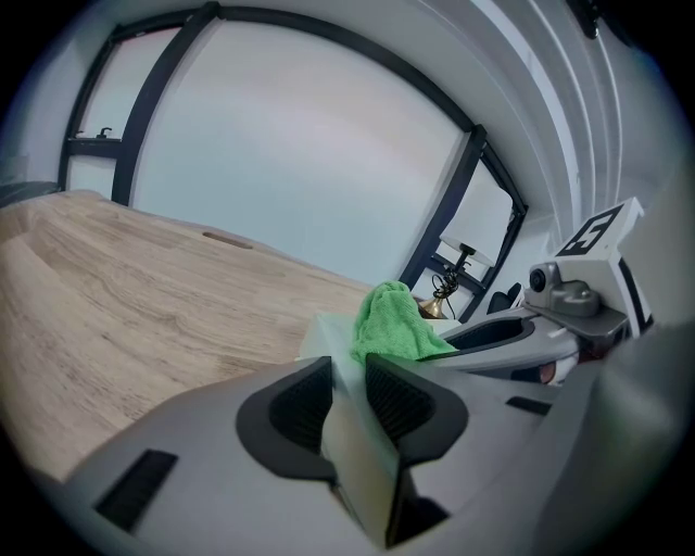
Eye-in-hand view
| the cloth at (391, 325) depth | 0.104 m. |
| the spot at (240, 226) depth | 0.644 m. |
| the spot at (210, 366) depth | 0.101 m. |
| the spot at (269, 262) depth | 0.318 m. |
